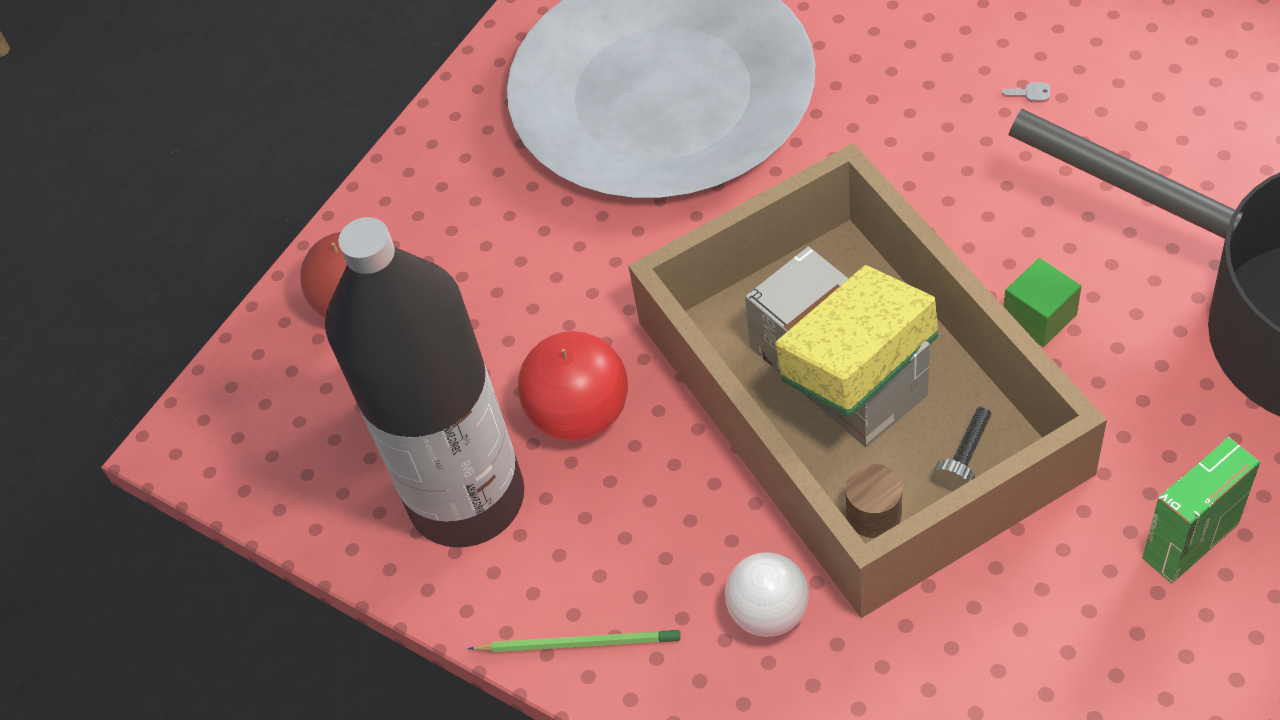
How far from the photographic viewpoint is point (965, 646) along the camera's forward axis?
1197 mm

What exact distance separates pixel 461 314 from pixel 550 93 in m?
0.443

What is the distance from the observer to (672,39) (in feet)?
5.016

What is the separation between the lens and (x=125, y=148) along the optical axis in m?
2.572

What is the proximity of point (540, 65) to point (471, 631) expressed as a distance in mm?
518

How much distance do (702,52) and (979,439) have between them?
17.65 inches

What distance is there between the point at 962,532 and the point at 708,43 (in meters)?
0.527

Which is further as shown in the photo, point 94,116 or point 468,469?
point 94,116

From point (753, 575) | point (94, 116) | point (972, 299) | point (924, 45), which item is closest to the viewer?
point (753, 575)

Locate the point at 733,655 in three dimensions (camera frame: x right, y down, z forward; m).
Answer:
(0.064, 0.202, 1.212)

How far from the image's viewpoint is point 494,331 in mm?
1385

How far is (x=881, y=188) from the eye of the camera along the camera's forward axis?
132.4cm

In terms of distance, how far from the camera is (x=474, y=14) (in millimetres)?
2643

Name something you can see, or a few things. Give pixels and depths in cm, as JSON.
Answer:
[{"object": "sponge", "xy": [857, 340], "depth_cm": 121.5}, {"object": "bolt", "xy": [963, 455], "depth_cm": 125.2}]

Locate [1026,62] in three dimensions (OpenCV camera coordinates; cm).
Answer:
(32.1, -24.7, 147.5)

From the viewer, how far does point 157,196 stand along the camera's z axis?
2.514 metres

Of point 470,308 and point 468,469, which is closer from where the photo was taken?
point 468,469

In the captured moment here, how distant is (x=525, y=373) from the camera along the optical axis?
128.4cm
